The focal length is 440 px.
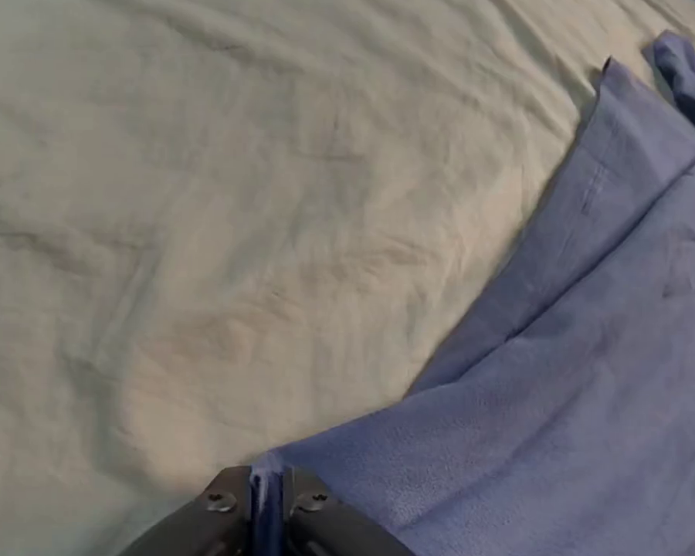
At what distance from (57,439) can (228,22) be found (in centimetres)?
24.4

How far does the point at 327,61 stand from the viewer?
217 mm

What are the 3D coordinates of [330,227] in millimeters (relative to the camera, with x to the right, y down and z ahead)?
(-6, -18, 157)

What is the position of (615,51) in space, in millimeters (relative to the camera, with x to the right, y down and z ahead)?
(235, -187, 304)

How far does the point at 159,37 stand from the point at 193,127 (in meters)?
0.097

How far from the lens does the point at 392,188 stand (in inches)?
6.77

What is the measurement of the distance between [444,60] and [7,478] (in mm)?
280

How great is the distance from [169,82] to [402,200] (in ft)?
0.431

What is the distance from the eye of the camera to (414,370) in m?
0.137

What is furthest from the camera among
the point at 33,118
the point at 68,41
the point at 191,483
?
the point at 68,41

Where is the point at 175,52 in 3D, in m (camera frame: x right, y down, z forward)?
(-0.091, -0.127, 0.211)

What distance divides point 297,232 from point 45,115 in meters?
0.148

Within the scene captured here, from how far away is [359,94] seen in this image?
0.668 feet

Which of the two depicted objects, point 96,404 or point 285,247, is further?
point 285,247

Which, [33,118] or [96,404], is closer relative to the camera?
[96,404]

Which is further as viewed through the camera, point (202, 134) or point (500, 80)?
point (500, 80)

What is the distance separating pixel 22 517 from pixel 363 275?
132 millimetres

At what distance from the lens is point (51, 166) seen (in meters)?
0.157

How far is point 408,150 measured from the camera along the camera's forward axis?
185 millimetres

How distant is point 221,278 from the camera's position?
0.140 m

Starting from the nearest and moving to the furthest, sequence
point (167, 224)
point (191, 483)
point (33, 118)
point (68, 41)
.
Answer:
point (191, 483) → point (167, 224) → point (33, 118) → point (68, 41)

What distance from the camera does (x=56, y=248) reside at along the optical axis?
0.136m

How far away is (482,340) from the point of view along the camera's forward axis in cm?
15.0
